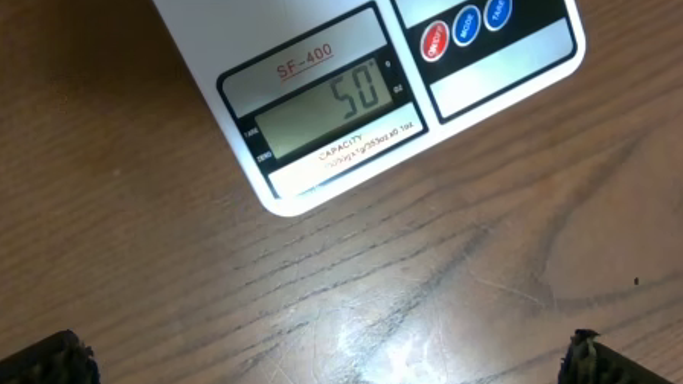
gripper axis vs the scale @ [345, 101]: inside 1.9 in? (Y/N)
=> Y
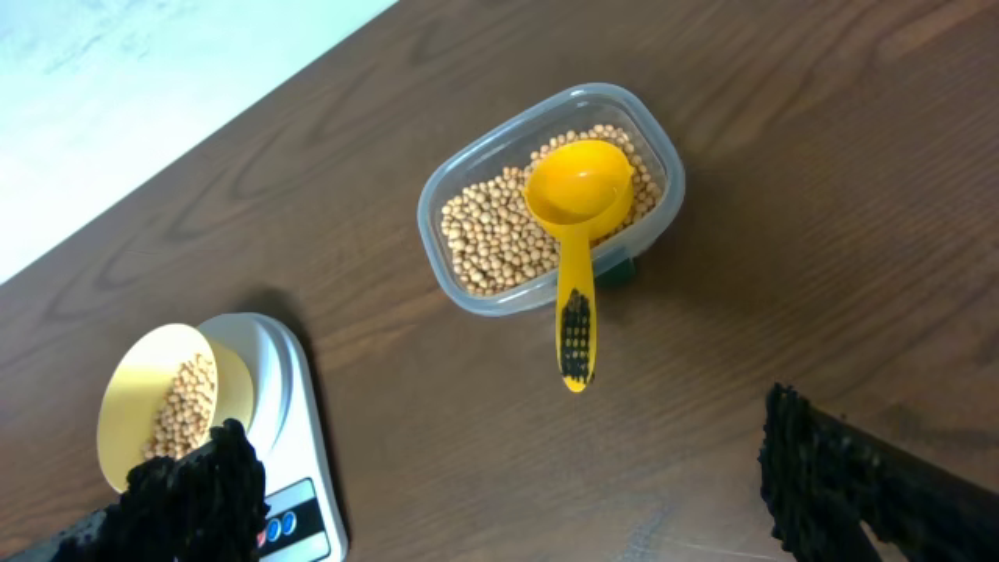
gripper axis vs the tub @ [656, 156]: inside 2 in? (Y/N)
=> N
